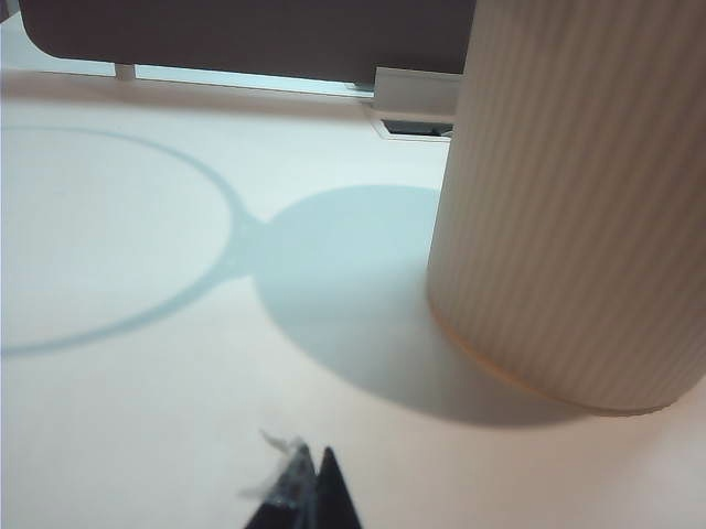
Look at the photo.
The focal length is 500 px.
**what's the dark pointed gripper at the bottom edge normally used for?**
it's used for grasping and picking up objects.

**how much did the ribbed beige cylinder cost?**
can't tell from the photo

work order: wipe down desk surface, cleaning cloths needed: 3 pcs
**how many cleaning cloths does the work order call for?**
3 pcs

**which of the spot at [289, 496] and the spot at [236, 71] does the camera see from farther away**
The spot at [236, 71]

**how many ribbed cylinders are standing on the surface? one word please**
one

**How far is the wide white flat desk at [134, 364] from where the picture was taken?**
Approximately 27.1 cm

